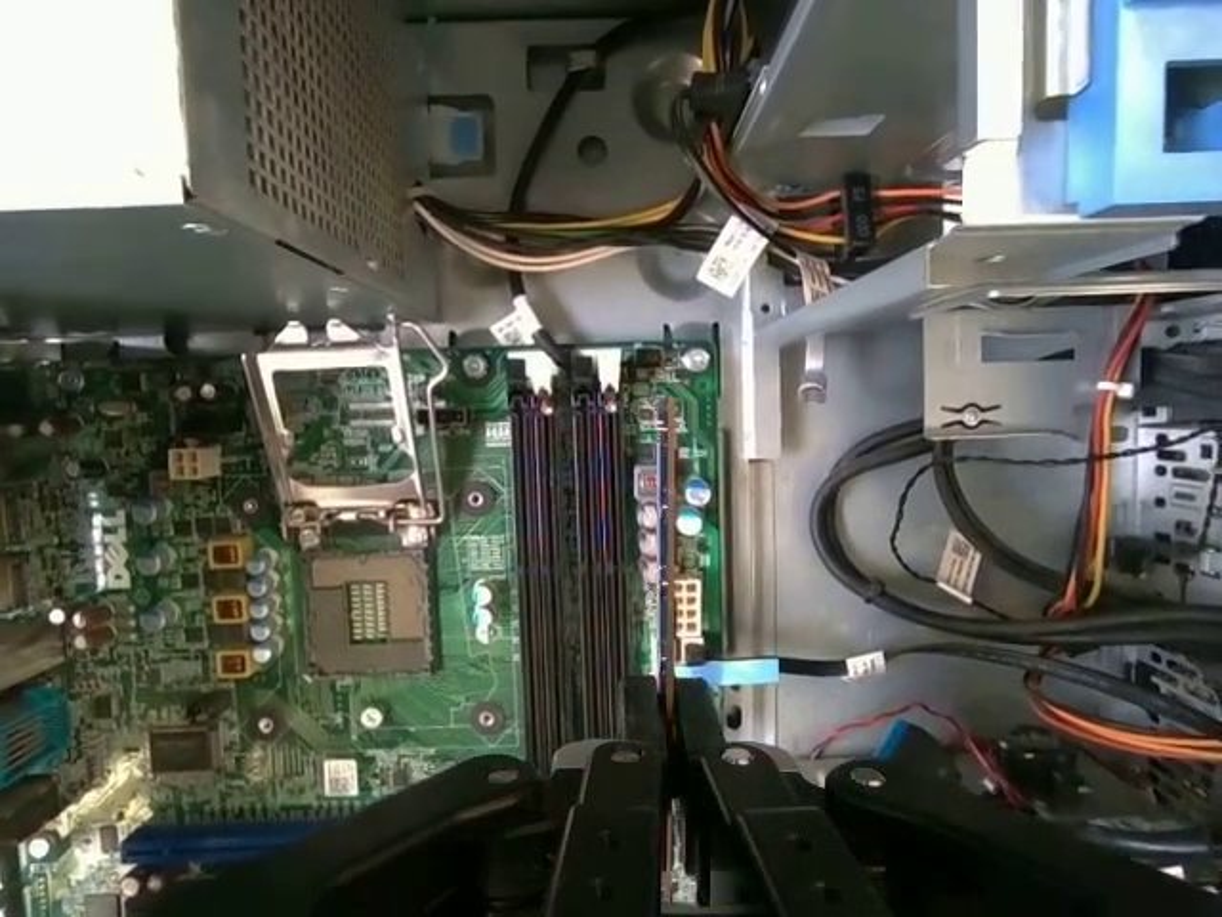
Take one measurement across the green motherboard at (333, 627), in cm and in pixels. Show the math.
Actual size ≈ 22.1 cm
Opposite edges: (64, 632), (720, 622)
Size in the image = √((720 - 64)² + (632 - 622)²) = 656 px
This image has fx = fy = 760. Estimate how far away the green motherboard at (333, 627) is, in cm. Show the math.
Distance from the camera = focal length × actual size / size in the image = 760 × 22.1 / 656 = 25.6 cm
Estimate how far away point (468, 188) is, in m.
0.250
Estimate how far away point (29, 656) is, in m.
0.242
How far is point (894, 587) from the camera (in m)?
0.265
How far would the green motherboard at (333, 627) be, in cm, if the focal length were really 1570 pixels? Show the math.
Distance from the camera = focal length × actual size / size in the image = 1570 × 22.1 / 656 = 52.9 cm
